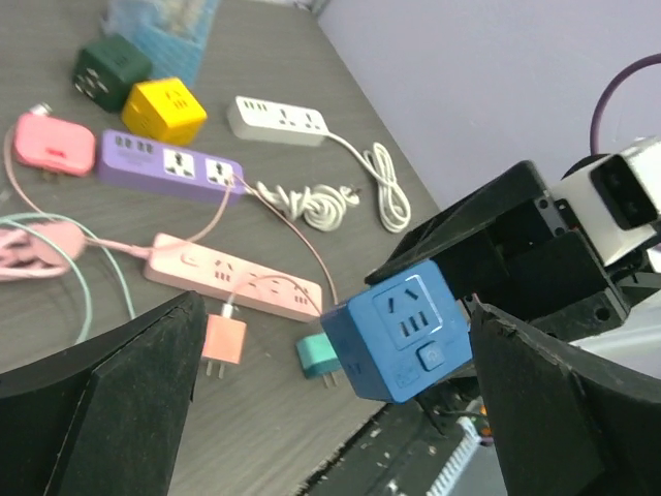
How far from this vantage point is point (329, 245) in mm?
642

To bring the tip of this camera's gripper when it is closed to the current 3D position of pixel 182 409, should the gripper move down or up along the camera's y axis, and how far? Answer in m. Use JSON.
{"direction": "down", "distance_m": 0.026}

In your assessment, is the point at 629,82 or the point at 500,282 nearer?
the point at 500,282

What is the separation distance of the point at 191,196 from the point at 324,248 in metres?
0.195

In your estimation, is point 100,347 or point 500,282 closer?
point 100,347

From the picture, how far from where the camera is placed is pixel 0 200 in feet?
1.343

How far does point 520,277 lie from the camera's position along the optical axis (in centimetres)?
28.7

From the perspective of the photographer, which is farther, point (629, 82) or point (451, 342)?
point (629, 82)

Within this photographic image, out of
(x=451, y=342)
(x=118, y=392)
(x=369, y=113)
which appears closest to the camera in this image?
(x=118, y=392)

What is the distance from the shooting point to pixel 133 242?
18.43 inches

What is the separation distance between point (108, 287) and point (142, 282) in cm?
3.1

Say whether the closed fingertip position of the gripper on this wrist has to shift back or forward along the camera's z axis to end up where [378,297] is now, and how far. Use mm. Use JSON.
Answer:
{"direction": "forward", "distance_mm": 84}

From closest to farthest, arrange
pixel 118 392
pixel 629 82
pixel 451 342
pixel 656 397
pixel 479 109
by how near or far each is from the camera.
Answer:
pixel 656 397, pixel 118 392, pixel 451 342, pixel 629 82, pixel 479 109

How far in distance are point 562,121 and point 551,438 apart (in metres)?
0.787

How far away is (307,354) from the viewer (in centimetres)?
50.8

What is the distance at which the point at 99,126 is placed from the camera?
509 millimetres

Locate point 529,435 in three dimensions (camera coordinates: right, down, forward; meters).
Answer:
(0.044, 0.041, 0.096)

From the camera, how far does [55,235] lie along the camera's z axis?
0.378 metres

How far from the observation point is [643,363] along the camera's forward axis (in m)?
0.755

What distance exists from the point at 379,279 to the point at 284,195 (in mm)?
338

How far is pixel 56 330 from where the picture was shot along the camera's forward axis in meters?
0.389

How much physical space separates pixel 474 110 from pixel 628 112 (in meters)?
0.253

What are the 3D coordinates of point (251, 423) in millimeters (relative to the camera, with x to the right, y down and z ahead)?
(-79, 177, 451)

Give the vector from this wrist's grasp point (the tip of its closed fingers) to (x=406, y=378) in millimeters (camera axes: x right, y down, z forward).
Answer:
(37, 48, 77)

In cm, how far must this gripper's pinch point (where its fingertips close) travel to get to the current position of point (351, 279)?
48.6

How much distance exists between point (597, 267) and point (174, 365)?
243 millimetres

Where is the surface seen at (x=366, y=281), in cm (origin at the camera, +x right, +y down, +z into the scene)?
(2.2, 2.0, 27.0)
